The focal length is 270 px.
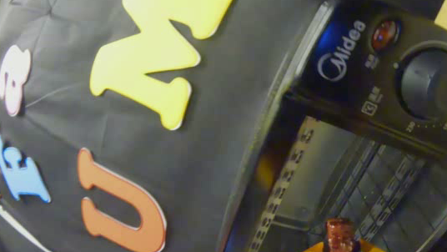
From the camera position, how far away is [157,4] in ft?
1.734

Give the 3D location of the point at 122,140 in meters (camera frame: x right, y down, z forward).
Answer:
(-0.253, 0.034, 0.626)

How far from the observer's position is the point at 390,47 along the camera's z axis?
0.084 metres

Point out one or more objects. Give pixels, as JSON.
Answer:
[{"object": "food", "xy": [339, 247]}, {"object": "oven", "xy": [384, 168]}]

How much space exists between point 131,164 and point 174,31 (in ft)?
1.158

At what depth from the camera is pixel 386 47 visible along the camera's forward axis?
85 mm

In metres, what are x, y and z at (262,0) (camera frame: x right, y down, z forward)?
(0.051, -0.270, 0.462)

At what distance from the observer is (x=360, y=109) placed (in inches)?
3.76

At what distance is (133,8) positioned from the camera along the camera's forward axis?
1.793 feet

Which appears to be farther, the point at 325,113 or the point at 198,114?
the point at 198,114

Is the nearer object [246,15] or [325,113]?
[325,113]

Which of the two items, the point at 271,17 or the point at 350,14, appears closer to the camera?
the point at 350,14

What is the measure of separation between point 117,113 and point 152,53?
0.174 metres

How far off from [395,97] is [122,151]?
638 mm

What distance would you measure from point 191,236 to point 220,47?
20.42 inches

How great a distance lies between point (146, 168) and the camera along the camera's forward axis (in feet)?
2.068

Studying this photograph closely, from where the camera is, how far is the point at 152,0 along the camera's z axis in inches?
20.84

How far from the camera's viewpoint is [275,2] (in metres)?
0.456
